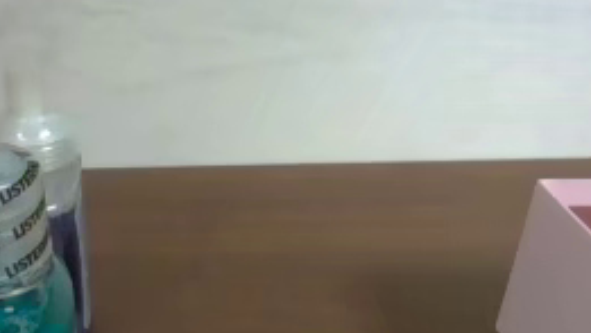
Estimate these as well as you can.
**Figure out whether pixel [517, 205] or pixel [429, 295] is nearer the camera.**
Pixel [429, 295]

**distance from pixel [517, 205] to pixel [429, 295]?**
16.2 cm

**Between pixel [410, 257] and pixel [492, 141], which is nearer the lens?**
Pixel [410, 257]

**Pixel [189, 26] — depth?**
58.5 cm

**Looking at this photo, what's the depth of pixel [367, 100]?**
64.0 cm

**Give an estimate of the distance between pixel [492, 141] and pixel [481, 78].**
6.0 cm

